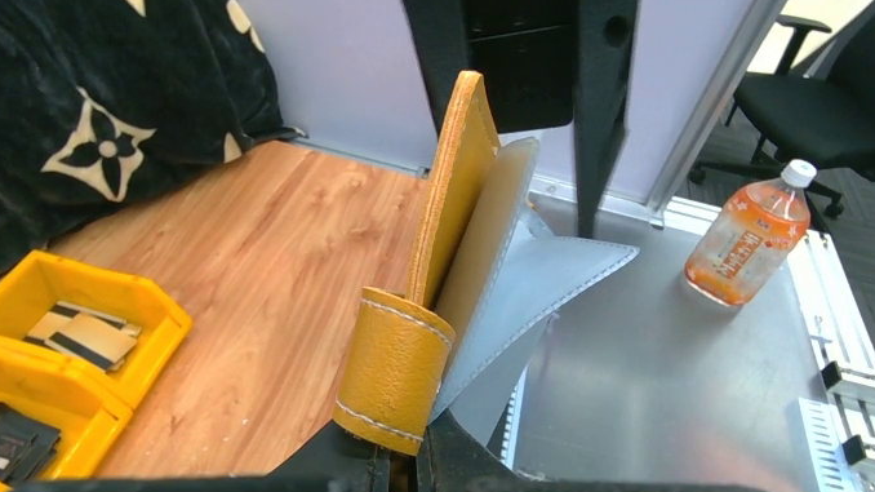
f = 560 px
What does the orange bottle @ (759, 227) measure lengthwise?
7.8 inches
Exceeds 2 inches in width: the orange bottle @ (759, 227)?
yes
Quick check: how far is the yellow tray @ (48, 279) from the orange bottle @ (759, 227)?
32.8 inches
